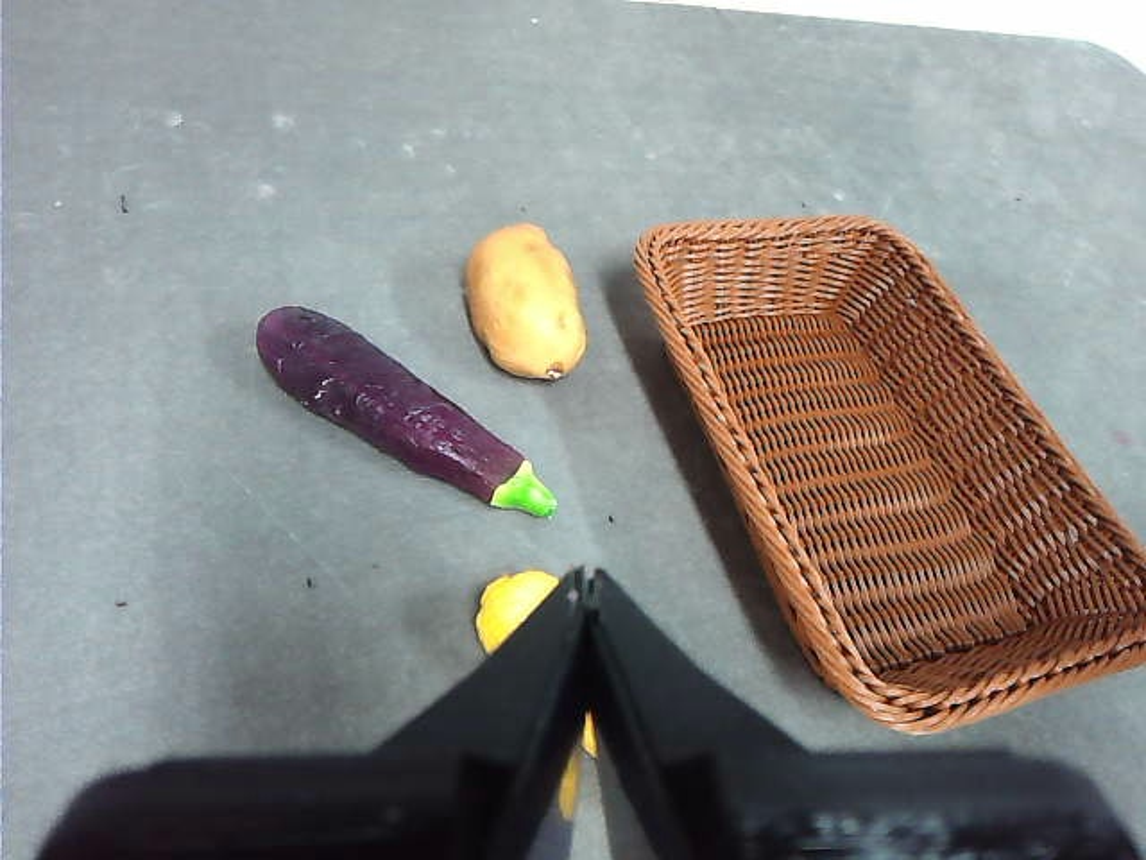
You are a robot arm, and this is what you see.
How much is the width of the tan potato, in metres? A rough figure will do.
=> 0.06 meters
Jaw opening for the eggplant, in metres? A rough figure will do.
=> 0.04 meters
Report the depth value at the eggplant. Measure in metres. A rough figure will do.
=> 0.39 meters
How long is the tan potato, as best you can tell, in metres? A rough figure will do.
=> 0.09 meters
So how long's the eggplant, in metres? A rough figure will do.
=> 0.17 meters
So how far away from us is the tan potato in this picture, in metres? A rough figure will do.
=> 0.43 meters
